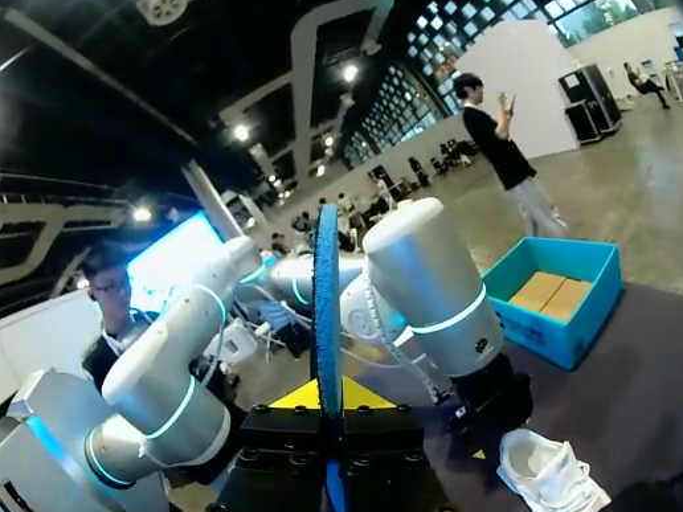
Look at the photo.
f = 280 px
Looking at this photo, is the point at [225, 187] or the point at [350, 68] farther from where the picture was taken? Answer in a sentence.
Between the point at [225, 187] and the point at [350, 68], the object deeper in the scene is the point at [225, 187].

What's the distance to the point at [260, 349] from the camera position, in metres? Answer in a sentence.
Seen from the camera, the point at [260, 349] lies at a depth of 4.52 m.

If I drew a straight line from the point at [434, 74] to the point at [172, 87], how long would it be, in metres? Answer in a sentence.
The vector from the point at [434, 74] to the point at [172, 87] has a length of 5.89 m.

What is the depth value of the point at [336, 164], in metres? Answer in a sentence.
The point at [336, 164] lies at roughly 7.19 m from the camera.

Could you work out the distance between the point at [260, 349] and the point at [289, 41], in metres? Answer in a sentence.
A straight line from the point at [260, 349] to the point at [289, 41] would be 6.08 m long.

